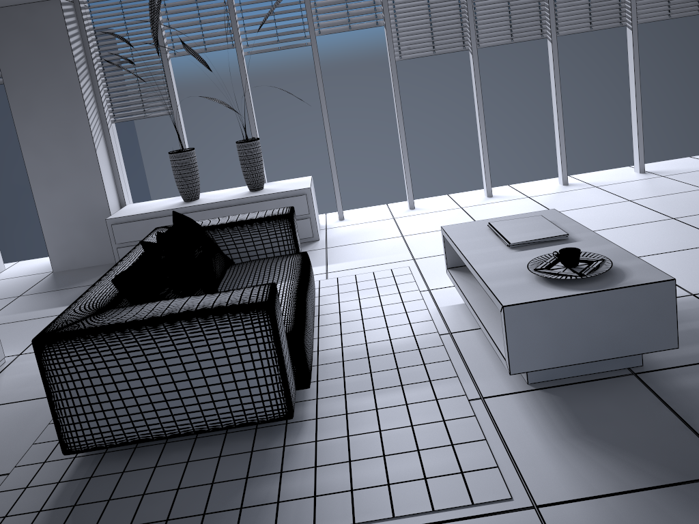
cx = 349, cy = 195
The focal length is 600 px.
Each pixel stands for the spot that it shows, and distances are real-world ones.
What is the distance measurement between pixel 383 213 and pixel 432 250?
4.33 ft

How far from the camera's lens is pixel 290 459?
7.03ft

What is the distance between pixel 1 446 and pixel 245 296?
51.1 inches

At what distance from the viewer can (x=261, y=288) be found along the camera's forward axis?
7.59ft

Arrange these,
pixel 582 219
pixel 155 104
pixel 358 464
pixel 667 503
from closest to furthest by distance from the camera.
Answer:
1. pixel 667 503
2. pixel 358 464
3. pixel 582 219
4. pixel 155 104

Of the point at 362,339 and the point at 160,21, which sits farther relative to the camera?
the point at 160,21

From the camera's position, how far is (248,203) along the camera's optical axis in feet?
15.9

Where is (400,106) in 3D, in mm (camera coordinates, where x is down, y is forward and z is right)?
(-791, 5345, 452)

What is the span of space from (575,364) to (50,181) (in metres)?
4.45

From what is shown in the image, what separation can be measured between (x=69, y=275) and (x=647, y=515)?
183 inches

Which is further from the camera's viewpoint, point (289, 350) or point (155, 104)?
point (155, 104)

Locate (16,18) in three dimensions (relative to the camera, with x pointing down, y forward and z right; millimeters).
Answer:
(-1417, 4814, -2668)

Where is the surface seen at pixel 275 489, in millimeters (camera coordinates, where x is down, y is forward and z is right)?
(977, 1996, -246)

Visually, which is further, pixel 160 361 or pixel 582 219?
pixel 582 219

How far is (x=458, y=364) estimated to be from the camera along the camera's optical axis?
2627 millimetres

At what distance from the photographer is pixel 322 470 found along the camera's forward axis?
2.06 m

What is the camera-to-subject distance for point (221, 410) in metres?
2.25

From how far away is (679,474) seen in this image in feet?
5.88

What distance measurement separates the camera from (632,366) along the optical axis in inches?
94.2

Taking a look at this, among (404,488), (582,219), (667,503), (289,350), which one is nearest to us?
(667,503)

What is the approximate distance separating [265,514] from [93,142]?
3.94 m

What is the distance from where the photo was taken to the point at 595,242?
2.74 metres

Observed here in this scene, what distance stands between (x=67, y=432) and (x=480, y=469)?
59.2 inches
